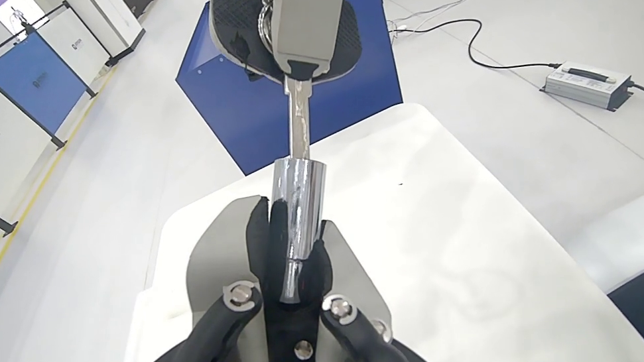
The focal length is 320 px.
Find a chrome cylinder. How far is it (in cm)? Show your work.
Pixel: (298, 180)
Edge pixels: (288, 302), (300, 159)
Size in the image = sqrt((300 - 288)**2 + (302 - 159)**2) = 144 px
Actual size ~ 5.1 cm
Distance from the camera = focal length * actual size / size in the image = 320 * 5.1 / 144 = 11.3 cm
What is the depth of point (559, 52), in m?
1.37
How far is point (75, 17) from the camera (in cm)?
466.2
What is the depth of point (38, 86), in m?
3.78
